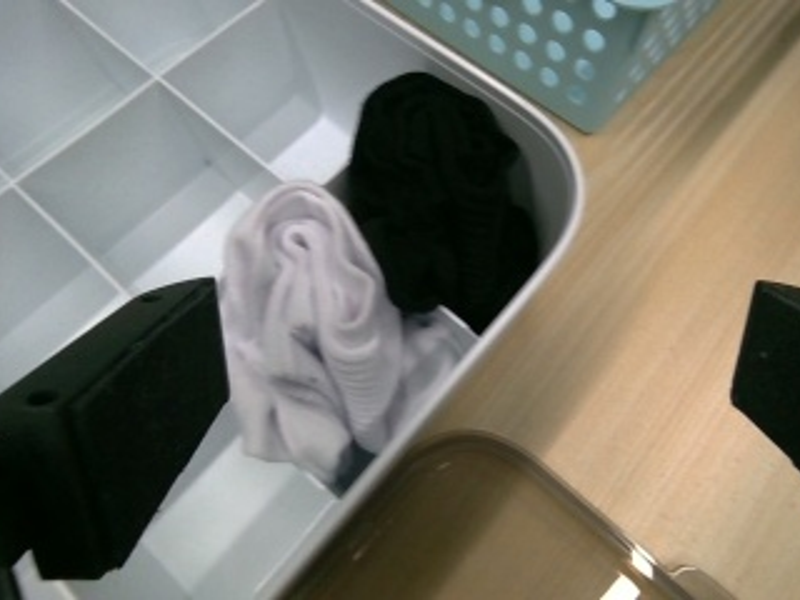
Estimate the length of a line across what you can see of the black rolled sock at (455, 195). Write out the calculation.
Physical size ~ 5.4 cm
Endpoints: (368, 240), (517, 164)
Size in the image = sqrt((517 - 368)**2 + (240 - 164)**2) = 167 px
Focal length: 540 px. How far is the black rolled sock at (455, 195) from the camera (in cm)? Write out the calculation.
Distance = focal length * physical size / size in the image = 540 * 5.4 / 167 = 17.5 cm
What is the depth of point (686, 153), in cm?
25.8
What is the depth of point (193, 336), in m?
0.078
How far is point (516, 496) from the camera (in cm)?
20.1
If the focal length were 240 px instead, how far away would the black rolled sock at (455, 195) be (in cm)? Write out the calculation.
Distance = focal length * physical size / size in the image = 240 * 5.4 / 167 = 7.8 cm
